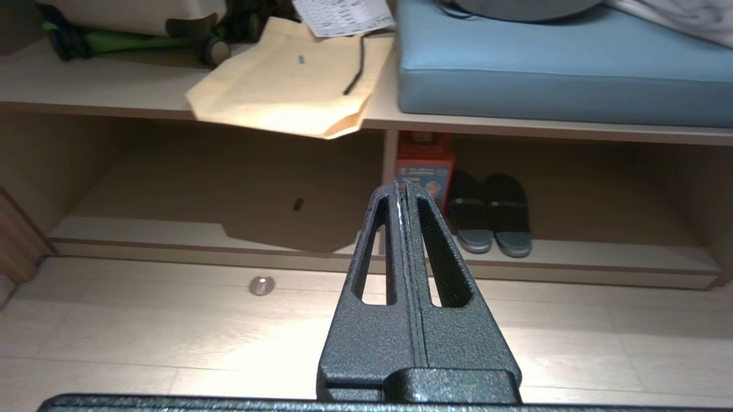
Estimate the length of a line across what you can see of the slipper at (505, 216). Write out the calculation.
True size ~ 10.7 cm
Endpoints: (488, 220), (528, 211)
Apparent size = sqrt((528 - 488)**2 + (220 - 211)**2) = 41 px
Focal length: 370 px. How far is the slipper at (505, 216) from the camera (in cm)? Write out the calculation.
Depth = focal length * true size / apparent size = 370 * 10.7 / 41 = 96.6 cm
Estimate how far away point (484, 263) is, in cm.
86.8
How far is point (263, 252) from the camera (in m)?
0.87
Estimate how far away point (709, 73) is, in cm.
59.1
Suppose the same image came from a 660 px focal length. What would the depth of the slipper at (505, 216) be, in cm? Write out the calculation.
Depth = focal length * true size / apparent size = 660 * 10.7 / 41 = 172.2 cm
